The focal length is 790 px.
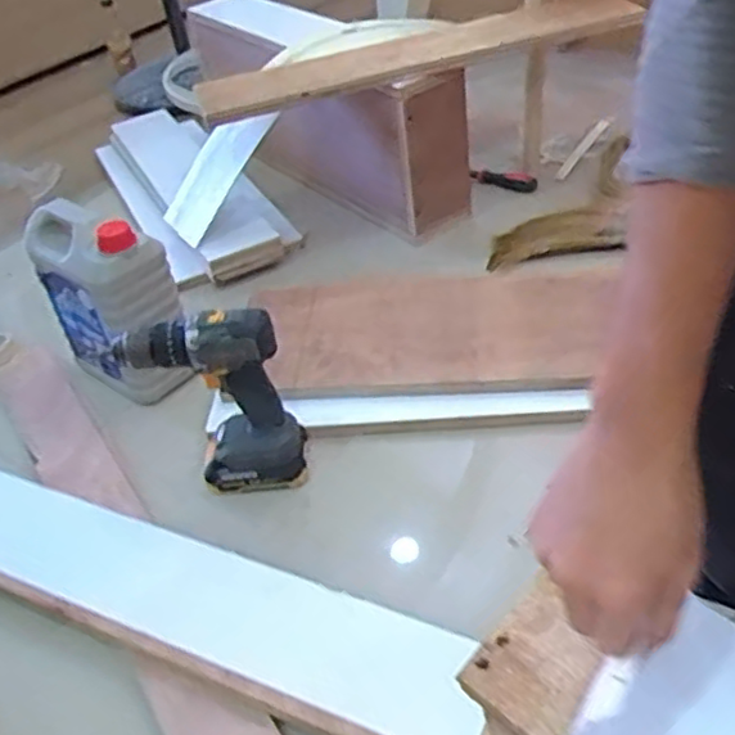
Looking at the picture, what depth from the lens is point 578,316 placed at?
3.404 ft

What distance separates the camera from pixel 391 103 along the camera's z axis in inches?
43.43

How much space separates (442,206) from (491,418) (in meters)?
0.440

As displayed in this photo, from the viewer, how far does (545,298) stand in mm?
1080

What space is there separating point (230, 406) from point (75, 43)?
70.64 inches

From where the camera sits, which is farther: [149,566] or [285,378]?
[285,378]

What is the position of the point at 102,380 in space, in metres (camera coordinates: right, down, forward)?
(-0.360, 0.018, 1.071)

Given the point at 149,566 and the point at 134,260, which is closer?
the point at 149,566

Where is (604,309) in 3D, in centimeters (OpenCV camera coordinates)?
(31.4, -7.7, 104.4)

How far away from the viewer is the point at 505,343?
100.3 cm

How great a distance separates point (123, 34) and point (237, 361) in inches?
75.01

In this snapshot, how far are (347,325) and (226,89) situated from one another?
0.378m

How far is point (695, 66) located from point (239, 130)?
96.3cm

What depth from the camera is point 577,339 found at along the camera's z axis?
0.986 m

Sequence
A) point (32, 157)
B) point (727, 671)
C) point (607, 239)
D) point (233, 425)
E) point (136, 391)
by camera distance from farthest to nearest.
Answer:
point (32, 157) → point (607, 239) → point (136, 391) → point (233, 425) → point (727, 671)

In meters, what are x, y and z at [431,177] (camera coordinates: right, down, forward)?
(0.097, -0.288, 1.198)

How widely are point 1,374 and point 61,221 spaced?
0.266 m

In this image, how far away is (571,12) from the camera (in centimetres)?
120.3

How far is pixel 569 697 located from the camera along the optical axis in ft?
1.398

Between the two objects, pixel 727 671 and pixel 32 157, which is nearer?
pixel 727 671

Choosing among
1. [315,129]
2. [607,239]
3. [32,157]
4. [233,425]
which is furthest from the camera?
[32,157]

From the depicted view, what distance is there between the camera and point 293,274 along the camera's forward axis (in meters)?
1.231

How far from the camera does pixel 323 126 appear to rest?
4.187ft
